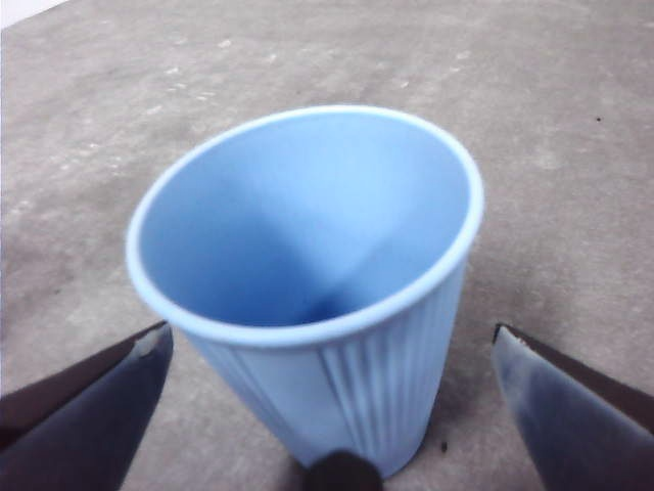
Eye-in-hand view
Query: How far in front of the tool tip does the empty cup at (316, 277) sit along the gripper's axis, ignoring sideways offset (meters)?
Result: 0.036
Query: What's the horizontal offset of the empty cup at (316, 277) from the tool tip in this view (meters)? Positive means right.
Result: -0.007
